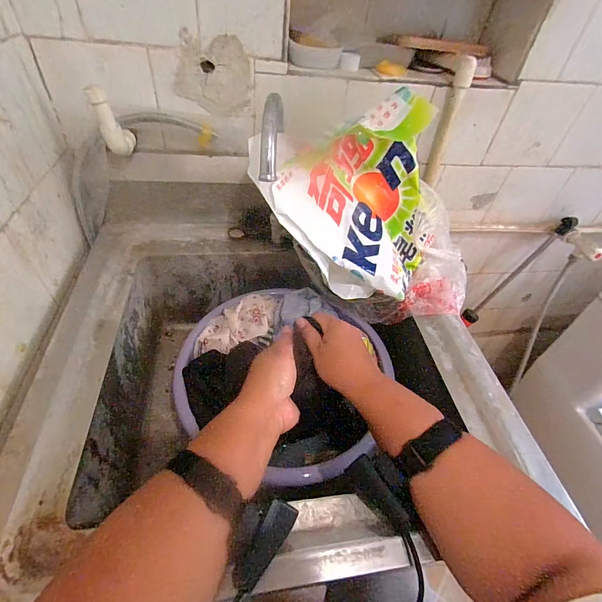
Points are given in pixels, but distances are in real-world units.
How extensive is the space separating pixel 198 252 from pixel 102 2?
13.84 inches

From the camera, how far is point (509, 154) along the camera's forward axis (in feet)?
2.150

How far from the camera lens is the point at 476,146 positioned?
628 millimetres

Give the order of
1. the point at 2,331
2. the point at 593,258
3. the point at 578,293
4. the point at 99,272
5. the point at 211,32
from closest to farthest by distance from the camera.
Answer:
the point at 2,331 < the point at 211,32 < the point at 99,272 < the point at 593,258 < the point at 578,293

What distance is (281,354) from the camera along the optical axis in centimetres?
38.3

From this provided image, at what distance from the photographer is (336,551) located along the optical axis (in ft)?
1.033

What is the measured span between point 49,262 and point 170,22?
14.95 inches

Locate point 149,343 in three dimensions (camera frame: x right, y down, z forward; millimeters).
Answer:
(-284, 79, 630)

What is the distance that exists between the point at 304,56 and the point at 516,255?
67.9cm

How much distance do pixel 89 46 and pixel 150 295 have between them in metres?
0.378

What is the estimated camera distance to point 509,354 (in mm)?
1079

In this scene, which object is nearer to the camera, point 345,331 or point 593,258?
point 345,331

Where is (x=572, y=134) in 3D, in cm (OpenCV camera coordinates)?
(51.0, -31.3, 63.3)

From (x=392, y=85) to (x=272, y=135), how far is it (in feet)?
0.947

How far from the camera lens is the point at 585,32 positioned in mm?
511

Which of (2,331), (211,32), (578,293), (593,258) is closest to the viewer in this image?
(2,331)

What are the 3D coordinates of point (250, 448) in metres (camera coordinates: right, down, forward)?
(-0.048, 0.139, 0.316)

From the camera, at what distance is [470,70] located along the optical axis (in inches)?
20.28

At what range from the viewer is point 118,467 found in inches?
18.20

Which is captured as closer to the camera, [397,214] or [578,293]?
[397,214]

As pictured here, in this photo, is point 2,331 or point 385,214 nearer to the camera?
point 2,331

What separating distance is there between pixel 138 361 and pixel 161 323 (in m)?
0.125

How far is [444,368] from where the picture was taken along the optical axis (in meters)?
0.476
